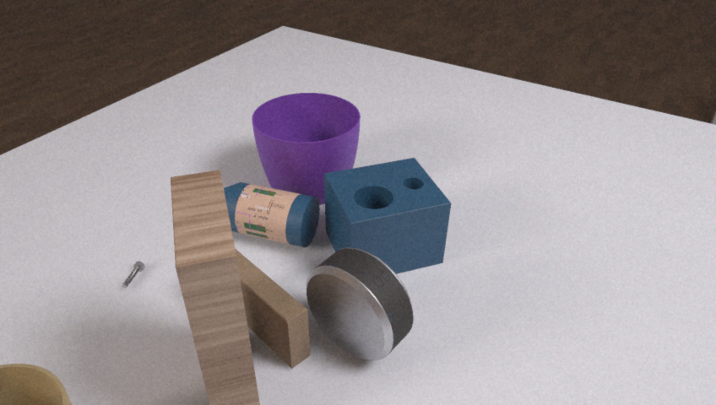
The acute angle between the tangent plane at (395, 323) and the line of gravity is 18 deg.
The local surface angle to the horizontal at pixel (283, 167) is 83 deg.
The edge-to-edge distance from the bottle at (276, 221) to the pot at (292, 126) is 19 mm.
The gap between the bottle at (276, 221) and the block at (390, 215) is 8 mm.
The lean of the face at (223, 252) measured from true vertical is 88 deg.
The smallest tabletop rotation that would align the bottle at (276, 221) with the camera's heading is 73 deg.
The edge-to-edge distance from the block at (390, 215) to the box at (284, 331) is 78 mm.
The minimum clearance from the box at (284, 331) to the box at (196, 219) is 6 mm.
